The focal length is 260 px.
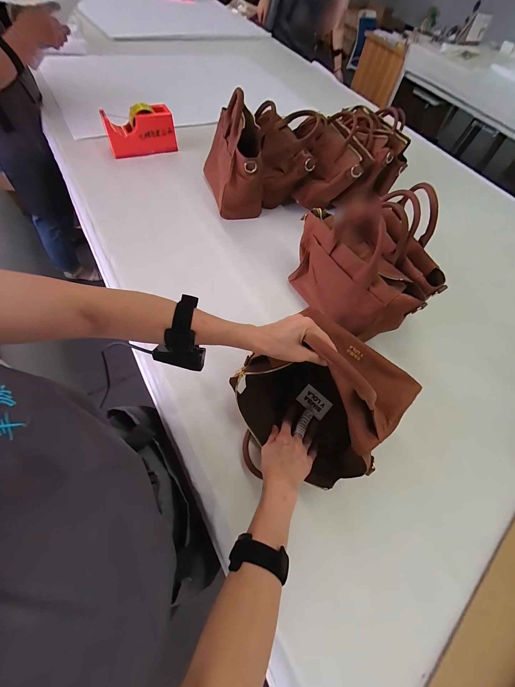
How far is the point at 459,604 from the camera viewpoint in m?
0.381

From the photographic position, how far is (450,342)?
0.643 meters

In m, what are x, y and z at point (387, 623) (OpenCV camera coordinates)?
(0.187, 0.402, 0.377)

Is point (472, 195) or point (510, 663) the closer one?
point (510, 663)

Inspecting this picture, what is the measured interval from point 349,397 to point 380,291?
22.6 cm

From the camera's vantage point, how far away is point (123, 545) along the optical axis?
0.199 metres

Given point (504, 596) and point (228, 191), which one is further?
point (228, 191)

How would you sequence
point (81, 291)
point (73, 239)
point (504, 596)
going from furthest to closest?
point (73, 239), point (504, 596), point (81, 291)

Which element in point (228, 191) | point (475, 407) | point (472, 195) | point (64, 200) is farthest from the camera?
point (64, 200)

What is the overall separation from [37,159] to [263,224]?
3.021 feet

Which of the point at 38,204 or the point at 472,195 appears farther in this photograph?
the point at 38,204

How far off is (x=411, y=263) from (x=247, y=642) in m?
0.580

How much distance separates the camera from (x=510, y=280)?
2.647ft

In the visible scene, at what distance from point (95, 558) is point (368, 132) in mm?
1050

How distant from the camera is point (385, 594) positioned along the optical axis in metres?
0.392

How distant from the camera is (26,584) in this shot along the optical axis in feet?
0.447

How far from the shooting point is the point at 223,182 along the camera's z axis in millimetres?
698

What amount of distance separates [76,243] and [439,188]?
5.065 feet

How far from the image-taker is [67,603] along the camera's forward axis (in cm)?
14.7

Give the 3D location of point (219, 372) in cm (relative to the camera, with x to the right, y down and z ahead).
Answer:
(-7.5, 5.8, 51.9)

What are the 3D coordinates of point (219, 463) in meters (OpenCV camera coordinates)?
(-0.064, 0.202, 0.443)

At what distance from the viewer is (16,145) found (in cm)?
92.9
